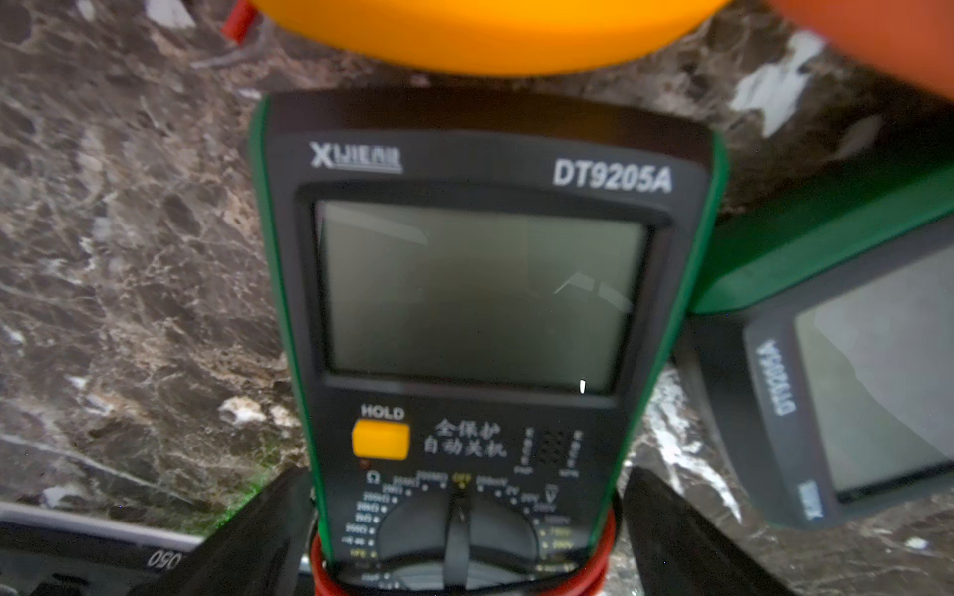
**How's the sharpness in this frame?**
a bit soft and blurry

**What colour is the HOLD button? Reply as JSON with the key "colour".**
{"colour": "yellow-orange"}

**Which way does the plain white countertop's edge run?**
The surface isn't plain white; it's dark brown and marbled with pale veins.

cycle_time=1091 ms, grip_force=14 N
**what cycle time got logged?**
The logged cycle time is 1091 ms.

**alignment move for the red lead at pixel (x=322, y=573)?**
Left by 1.6 inches, down by 0.8 inches.

